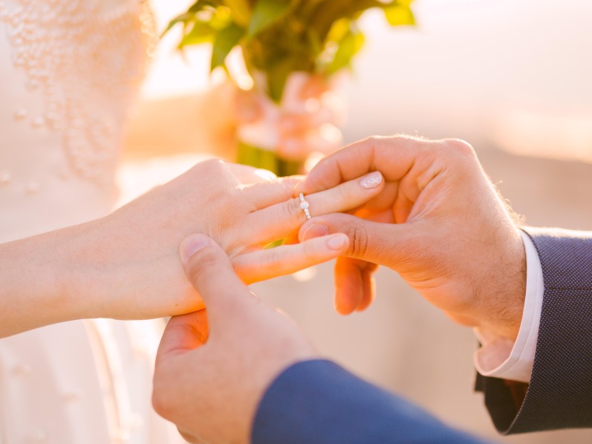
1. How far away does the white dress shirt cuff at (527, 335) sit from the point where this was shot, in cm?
~49.8 centimetres
